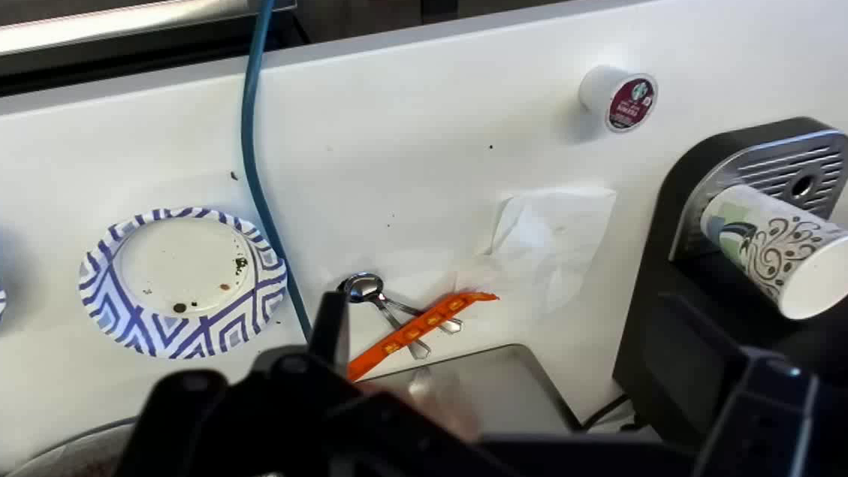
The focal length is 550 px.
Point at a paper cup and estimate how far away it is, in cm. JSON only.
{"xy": [796, 254], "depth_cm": 45.1}
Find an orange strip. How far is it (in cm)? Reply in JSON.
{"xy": [459, 300], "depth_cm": 55.6}
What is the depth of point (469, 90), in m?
0.441
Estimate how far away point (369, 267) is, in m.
0.516
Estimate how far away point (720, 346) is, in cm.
12.6
